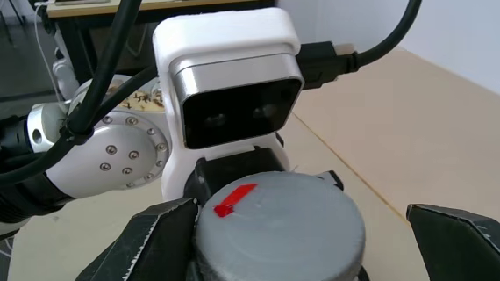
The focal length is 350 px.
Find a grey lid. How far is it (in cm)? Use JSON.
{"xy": [279, 256], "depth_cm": 8.6}
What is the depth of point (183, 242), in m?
0.088
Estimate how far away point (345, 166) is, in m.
0.461
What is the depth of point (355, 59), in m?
0.139
